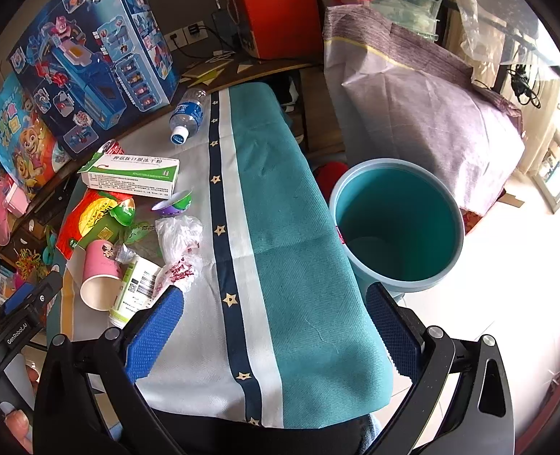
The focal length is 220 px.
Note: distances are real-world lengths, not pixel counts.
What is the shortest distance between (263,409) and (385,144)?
20.21 inches

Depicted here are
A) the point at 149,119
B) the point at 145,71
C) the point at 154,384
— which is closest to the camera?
the point at 154,384

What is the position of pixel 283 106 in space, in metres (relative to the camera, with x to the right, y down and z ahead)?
(0.013, -0.372, 0.616)

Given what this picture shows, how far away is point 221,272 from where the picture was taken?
24.9 cm

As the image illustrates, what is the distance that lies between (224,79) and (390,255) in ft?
2.09

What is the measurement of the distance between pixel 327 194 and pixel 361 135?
302 mm

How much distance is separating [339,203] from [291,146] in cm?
12.8

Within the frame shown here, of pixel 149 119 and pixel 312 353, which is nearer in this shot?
pixel 312 353

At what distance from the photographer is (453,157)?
1.039ft

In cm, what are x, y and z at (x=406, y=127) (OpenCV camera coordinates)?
(25.7, -20.1, 36.6)

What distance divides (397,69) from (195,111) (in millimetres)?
526

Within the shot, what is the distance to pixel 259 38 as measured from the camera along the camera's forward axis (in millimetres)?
443

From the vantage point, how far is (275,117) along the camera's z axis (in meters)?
0.38

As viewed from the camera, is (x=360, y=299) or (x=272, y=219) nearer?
(x=360, y=299)

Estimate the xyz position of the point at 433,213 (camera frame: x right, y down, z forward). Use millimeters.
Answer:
(295, -26, 354)

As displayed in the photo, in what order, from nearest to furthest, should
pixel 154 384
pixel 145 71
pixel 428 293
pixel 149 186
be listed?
pixel 154 384
pixel 149 186
pixel 145 71
pixel 428 293

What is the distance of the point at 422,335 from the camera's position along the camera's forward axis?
66 millimetres

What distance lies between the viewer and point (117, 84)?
1.189 feet

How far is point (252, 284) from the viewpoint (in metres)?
0.24

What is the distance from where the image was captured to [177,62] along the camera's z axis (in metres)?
0.62

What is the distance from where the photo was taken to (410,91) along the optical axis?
1.237 feet

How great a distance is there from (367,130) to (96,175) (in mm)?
539

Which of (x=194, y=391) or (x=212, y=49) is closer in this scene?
(x=194, y=391)
